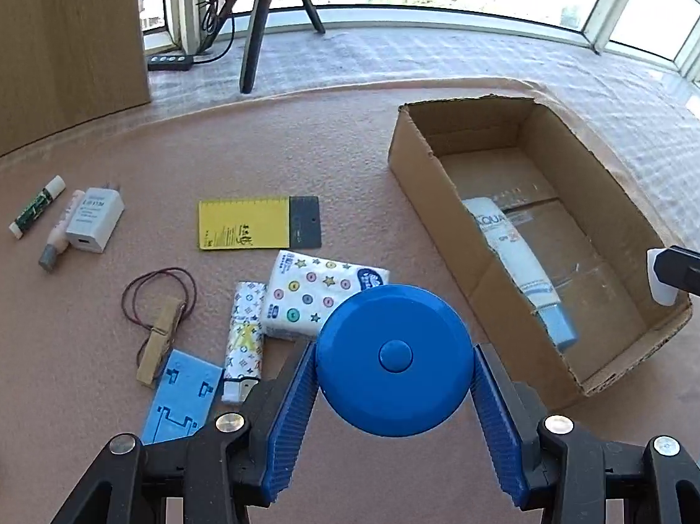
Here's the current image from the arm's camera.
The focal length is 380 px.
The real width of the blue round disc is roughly 0.048m.
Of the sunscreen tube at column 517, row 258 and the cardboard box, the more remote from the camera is the cardboard box.
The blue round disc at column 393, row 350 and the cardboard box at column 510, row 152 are 0.335m apart.
